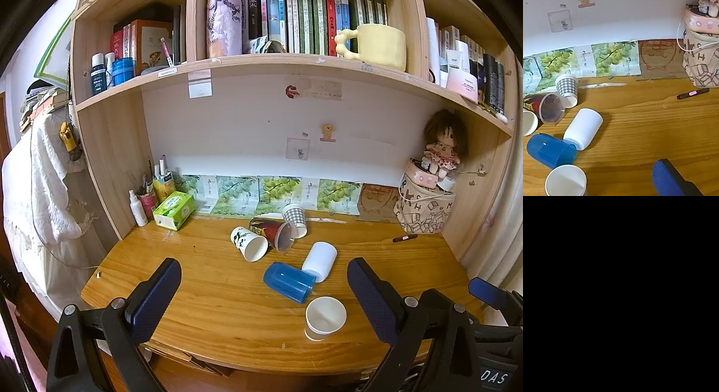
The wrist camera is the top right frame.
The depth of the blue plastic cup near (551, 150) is 14.9 in.
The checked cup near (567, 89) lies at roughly 21.2 in from the camera.
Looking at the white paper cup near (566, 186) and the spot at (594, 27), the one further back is the spot at (594, 27).
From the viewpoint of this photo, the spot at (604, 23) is 23.1 in away.
